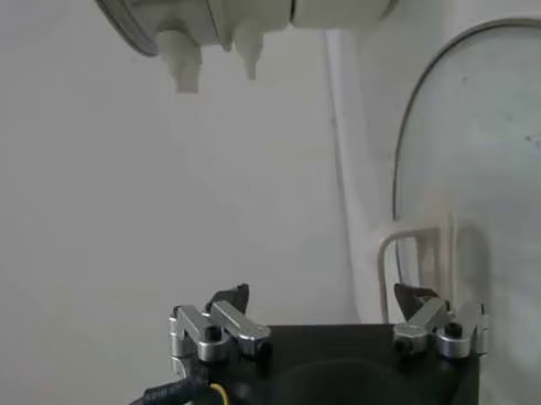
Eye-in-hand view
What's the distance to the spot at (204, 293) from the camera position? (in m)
0.653 meters

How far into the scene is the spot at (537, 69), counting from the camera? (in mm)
154 millimeters

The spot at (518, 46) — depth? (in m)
0.162 meters

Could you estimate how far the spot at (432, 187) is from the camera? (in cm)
27.3 centimeters

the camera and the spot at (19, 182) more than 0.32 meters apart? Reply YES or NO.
YES

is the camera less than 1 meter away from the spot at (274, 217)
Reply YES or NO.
YES

